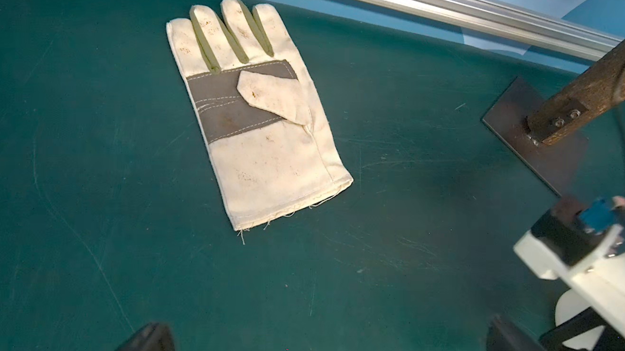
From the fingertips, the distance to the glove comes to 24.4 centimeters.
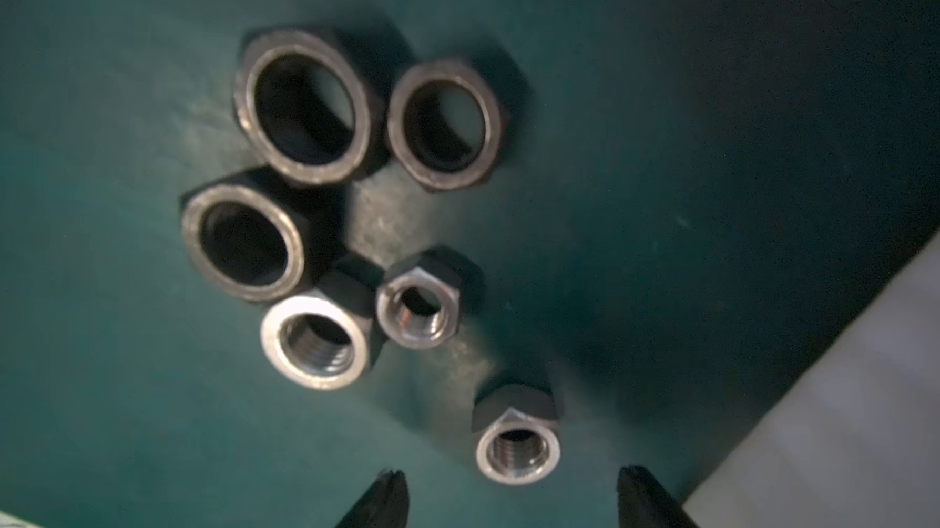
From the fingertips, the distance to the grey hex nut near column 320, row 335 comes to 6.4 centimeters.
